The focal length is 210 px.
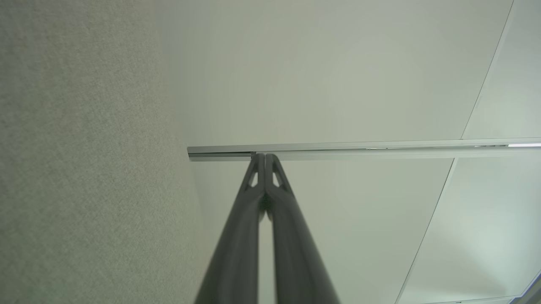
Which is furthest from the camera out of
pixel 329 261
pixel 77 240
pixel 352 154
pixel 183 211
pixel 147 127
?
pixel 329 261

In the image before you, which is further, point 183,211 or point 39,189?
point 183,211

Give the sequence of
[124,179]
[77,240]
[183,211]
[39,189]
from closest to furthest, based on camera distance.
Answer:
[39,189] < [77,240] < [124,179] < [183,211]

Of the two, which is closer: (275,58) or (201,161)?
(275,58)

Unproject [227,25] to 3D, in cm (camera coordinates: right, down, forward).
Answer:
(-12.2, -34.4, 59.2)

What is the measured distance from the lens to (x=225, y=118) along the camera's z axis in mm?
705

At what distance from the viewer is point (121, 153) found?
0.22 m

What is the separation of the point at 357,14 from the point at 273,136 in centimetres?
44.1

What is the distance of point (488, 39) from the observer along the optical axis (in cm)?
59.0

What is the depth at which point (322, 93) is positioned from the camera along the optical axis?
2.194 ft

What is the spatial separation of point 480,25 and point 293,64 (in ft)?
1.85

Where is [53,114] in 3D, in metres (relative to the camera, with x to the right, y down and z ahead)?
(-0.164, -0.023, 0.150)

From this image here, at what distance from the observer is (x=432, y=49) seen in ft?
2.00

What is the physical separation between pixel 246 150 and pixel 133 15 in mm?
541

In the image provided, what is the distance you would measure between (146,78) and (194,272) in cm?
37.7

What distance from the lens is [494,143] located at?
2.356 feet

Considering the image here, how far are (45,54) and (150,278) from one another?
0.27 meters

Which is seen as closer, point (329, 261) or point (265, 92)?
point (265, 92)

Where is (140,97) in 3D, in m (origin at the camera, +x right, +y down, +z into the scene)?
(-0.166, -0.061, 0.262)

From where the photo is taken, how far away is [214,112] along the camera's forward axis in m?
0.70

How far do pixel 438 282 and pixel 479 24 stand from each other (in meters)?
1.20

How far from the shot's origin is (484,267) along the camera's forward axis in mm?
971

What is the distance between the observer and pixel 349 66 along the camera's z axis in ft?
2.08
